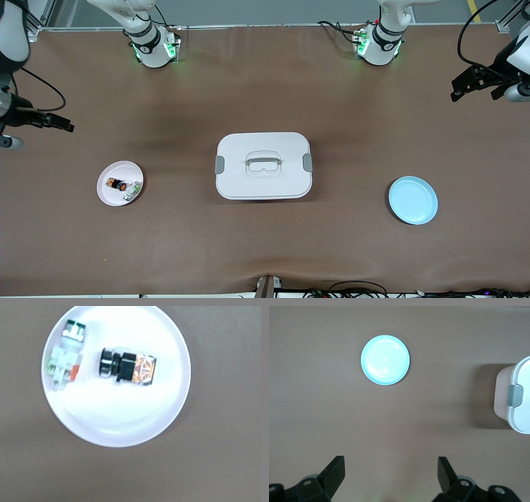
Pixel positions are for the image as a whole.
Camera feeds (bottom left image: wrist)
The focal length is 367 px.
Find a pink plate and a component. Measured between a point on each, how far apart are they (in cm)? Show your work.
Pink plate: pixel (115, 423), depth ≈ 48.4 cm
Component: pixel (63, 360), depth ≈ 43.2 cm
Gap across the image ≈ 9.1 cm
Depth gap = 48.4 - 43.2 = 5.2 cm
Total distance = sqrt(gap across the image^2 + depth gap^2) = sqrt(9.1^2 + 5.2^2) = 10.5 cm
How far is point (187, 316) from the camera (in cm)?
45.1
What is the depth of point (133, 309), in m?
0.446
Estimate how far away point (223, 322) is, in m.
0.452
